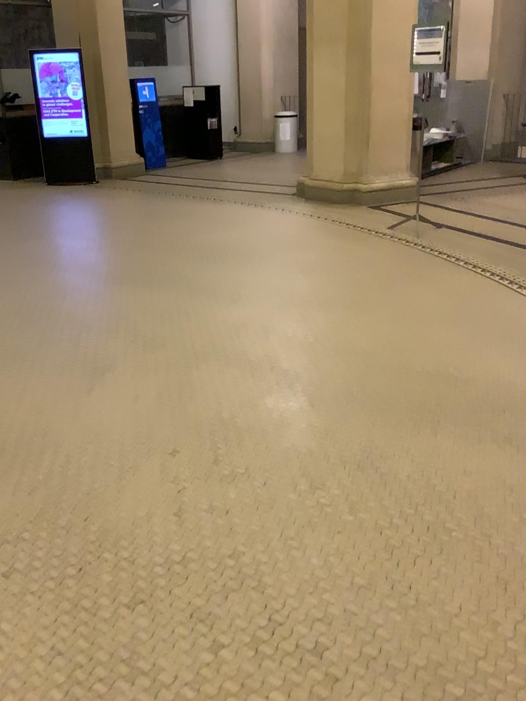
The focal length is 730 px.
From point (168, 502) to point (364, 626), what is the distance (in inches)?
36.1

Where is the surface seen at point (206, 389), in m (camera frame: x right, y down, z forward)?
(-0.28, 0.19, 3.63)

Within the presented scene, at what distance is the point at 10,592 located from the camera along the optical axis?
7.30 feet

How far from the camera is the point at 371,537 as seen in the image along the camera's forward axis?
8.06ft

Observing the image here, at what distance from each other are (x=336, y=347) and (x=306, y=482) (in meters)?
1.39

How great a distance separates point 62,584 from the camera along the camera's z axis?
2.25 m

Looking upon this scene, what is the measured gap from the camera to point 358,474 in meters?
2.84

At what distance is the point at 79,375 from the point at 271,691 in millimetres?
2316

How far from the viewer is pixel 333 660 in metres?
1.95

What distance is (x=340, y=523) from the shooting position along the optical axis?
254 centimetres

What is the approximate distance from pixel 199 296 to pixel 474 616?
3276 mm

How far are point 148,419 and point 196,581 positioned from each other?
1182 mm

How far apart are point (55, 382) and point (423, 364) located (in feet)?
6.25

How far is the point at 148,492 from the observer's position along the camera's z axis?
9.05 ft

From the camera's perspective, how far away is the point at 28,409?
344 cm

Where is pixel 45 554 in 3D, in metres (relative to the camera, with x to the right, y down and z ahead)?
(-0.72, 0.67, 2.40)

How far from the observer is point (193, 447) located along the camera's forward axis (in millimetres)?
3085

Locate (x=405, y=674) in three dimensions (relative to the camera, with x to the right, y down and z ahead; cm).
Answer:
(37, 84, 190)
